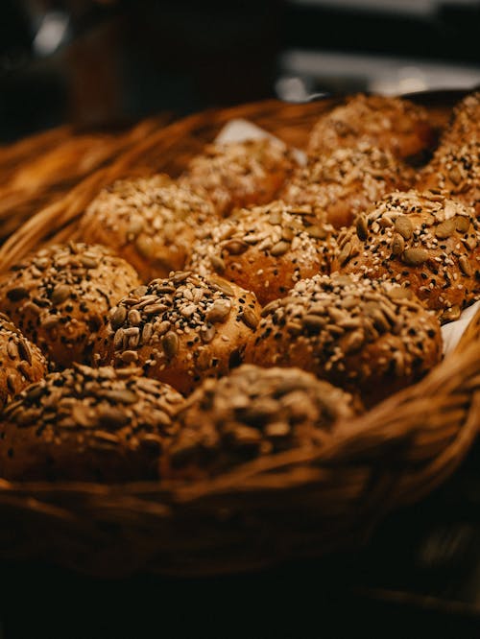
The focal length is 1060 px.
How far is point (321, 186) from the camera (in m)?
0.670
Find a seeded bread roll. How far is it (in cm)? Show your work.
Pixel: (350, 335)
Edge pixels: (258, 325), (441, 344)
Apparent size = √((441 - 258)² + (344 - 325)²) = 184 px
Physical size ≈ 8.8 cm
Depth = focal length · physical size / apparent size = 1060 · 8.8 / 184 = 50.7 cm
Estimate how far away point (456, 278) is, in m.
0.571
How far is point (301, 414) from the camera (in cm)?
46.1
